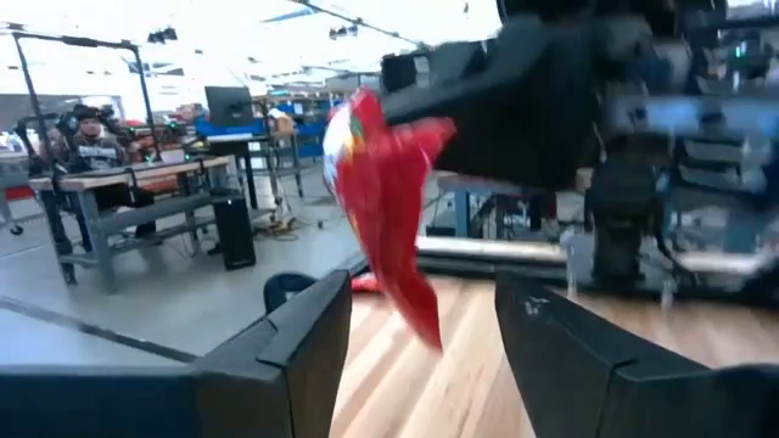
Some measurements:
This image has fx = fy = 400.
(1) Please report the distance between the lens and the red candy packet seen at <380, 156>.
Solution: 100 millimetres.
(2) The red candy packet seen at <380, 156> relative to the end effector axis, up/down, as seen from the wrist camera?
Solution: Up: 37 millimetres.
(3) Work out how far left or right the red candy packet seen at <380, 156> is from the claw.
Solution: Left: 13 millimetres.
